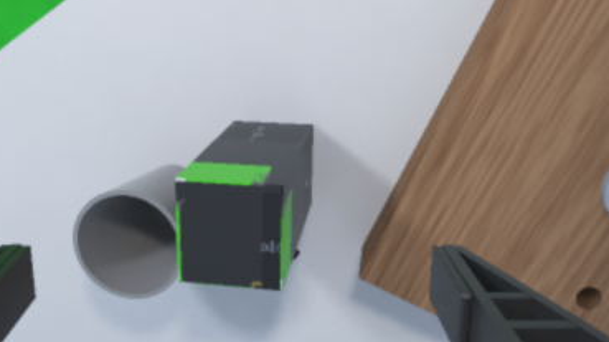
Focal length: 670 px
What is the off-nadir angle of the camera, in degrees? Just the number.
18
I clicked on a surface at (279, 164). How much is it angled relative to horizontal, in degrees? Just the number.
90
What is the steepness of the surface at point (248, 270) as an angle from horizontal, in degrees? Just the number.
0
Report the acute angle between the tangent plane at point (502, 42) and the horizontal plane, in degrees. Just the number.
0
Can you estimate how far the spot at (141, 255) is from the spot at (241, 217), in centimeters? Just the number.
14
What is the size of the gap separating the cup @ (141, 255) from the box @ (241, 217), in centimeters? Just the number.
1
